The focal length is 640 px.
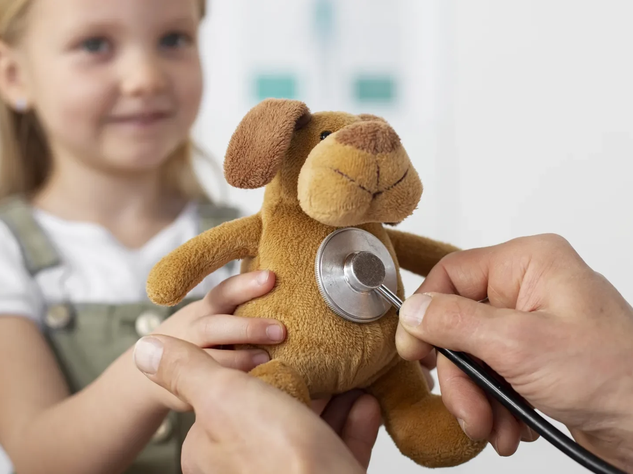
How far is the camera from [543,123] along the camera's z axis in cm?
122

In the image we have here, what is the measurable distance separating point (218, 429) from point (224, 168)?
0.15m

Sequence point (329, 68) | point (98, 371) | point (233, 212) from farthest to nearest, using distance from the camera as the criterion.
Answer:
point (329, 68), point (233, 212), point (98, 371)

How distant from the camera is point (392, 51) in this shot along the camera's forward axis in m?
1.61

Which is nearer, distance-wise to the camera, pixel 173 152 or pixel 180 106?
pixel 180 106

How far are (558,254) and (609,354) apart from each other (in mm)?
74

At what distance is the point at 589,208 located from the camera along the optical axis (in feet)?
3.50

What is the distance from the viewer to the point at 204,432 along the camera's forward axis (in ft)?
1.23

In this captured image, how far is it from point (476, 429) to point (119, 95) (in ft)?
1.65

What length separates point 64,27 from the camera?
2.21ft

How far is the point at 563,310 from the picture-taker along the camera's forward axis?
39 centimetres

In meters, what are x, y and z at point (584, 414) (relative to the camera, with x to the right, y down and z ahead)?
(0.17, 0.11, 0.40)

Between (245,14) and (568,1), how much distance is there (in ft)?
2.37

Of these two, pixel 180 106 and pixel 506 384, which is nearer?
pixel 506 384

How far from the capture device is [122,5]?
647mm

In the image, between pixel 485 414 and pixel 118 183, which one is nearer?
pixel 485 414

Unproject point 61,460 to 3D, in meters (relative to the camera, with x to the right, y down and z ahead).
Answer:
(-0.23, 0.20, 0.57)

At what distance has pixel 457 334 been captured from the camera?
381 mm

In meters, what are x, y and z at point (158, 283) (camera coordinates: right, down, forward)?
(-0.09, 0.03, 0.36)

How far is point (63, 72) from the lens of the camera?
0.68 metres

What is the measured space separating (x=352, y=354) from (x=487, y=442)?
125 millimetres

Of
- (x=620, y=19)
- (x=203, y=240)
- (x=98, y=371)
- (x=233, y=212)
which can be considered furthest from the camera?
(x=620, y=19)

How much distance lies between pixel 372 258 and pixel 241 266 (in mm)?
99
